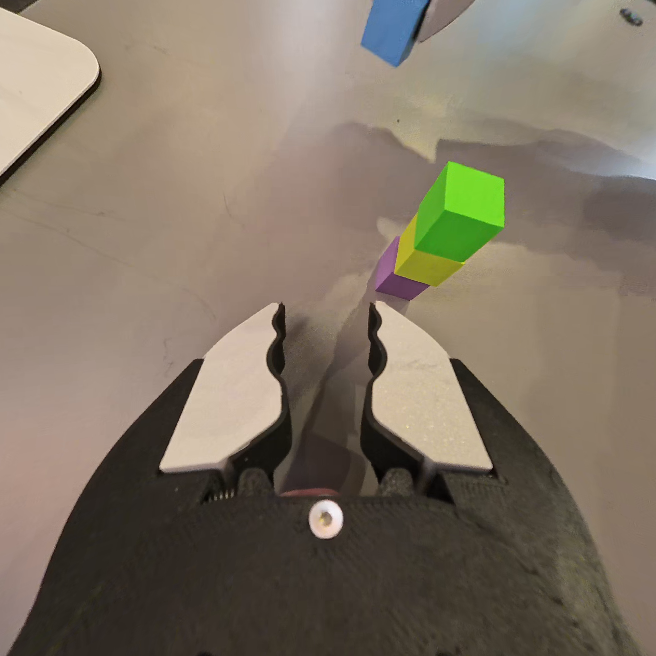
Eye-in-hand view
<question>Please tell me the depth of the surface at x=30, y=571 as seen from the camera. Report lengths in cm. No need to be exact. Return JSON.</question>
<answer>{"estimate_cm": 11}</answer>
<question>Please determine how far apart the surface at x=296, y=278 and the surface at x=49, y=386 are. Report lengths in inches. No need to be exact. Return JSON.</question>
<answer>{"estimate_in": 5}</answer>
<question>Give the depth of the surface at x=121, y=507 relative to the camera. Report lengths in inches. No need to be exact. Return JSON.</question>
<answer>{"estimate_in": 2}</answer>
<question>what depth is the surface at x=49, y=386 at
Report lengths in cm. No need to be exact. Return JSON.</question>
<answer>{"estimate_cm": 13}</answer>
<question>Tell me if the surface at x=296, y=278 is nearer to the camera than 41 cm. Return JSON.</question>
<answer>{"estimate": true}</answer>
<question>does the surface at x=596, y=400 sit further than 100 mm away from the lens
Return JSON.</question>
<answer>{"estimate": true}</answer>
